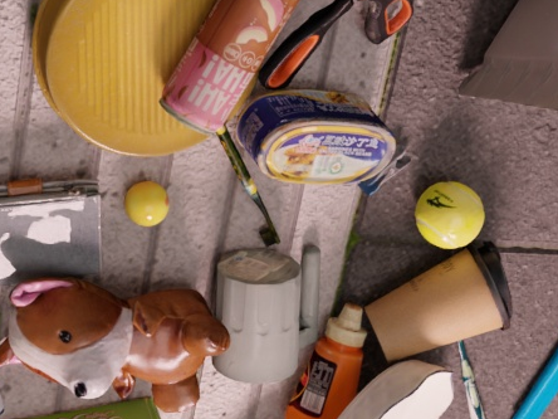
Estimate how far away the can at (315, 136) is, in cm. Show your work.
Opposite edges: (234, 136), (394, 136)
True size across the view ≈ 14.3 cm
Size in the image = 394 − 234 = 160 px
Focal length ≈ 1150 px
Depth = focal length × true size ÷ size in the image = 1150 × 14.3 ÷ 160 = 102.8 cm
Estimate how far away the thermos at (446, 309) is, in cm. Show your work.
Opposite edges: (369, 324), (507, 281)
True size across the view ≈ 14.4 cm
Size in the image = √((507 − 369)² + (324 − 281)²) = 145 px
Depth = focal length × true size ÷ size in the image = 1150 × 14.4 ÷ 145 = 114.2 cm
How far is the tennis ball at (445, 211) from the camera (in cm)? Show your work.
Opposite edges: (414, 215), (485, 215)
True size across the view ≈ 6.9 cm
Size in the image = 485 − 414 = 71 px
Depth = focal length × true size ÷ size in the image = 1150 × 6.9 ÷ 71 = 111.8 cm
